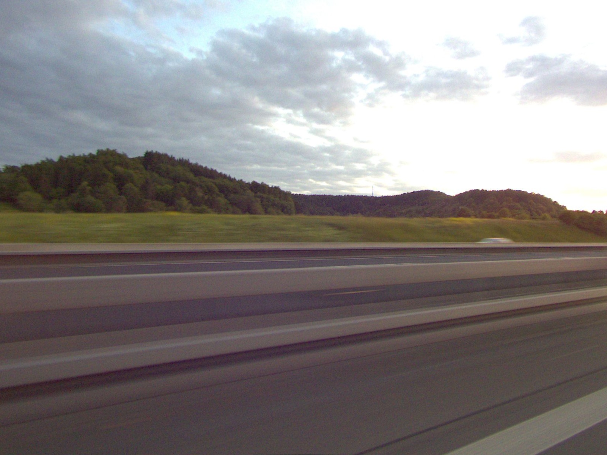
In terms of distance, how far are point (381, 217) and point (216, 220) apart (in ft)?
100

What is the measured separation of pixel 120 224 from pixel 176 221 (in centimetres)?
566

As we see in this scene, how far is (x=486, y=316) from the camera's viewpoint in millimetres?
4096

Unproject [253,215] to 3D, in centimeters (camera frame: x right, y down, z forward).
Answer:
(-631, -140, 4766)

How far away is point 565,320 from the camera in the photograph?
565 centimetres

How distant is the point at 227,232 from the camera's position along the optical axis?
40.0 meters

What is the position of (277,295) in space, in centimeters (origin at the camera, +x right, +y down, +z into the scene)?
(-21, 53, 304)

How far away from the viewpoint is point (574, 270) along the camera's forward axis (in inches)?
210

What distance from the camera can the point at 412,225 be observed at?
56.7 meters

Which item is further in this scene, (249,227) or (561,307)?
(249,227)

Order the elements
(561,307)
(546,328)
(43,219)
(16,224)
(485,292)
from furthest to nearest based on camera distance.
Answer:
(43,219)
(16,224)
(485,292)
(546,328)
(561,307)

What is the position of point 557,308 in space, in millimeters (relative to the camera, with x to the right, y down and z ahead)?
(3254, 1005, 4741)

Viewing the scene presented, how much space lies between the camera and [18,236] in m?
31.1

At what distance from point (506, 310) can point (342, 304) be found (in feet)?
12.6

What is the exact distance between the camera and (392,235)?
50.9 m

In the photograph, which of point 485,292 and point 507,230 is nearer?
point 485,292

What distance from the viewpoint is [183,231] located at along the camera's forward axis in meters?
38.6

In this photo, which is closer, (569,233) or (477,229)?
(477,229)

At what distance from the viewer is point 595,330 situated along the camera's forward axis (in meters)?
5.83

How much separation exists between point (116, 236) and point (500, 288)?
33096mm

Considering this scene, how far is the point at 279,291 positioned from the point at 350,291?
89 cm

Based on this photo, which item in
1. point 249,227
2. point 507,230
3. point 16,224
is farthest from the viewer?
point 507,230

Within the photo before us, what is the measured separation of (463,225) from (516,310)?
62.9 metres
